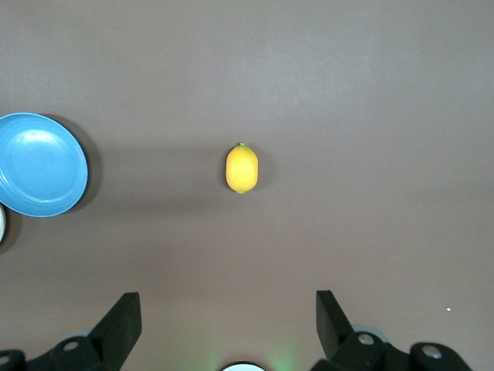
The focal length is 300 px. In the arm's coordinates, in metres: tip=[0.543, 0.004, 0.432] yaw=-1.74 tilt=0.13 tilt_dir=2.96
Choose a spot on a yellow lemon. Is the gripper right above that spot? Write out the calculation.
Yellow lemon: at (242, 158)
Going straight down, the gripper lands at: (240, 169)
Error right in the image ≈ 0.004 m
Error up in the image ≈ 0.019 m
Image right, in the arm's axes = (cos(yaw), sin(yaw)) = (cos(-1.74), sin(-1.74)) = (-0.168, -0.986)
Image up, in the arm's axes = (-sin(yaw), cos(yaw)) = (0.986, -0.168)
Move = error right · image right + error up · image up = 0.004 · (-0.168, -0.986) + 0.019 · (0.986, -0.168) = (0.018, -0.007) m
New position = tip + move = (0.543, 0.004) + (0.018, -0.007) = (0.561, -0.003) m
Distance to move = √(0.018² + (-0.007)²) = 0.019 m
Lined up (within 0.02 m)? 0.019 < 0.02, so yes
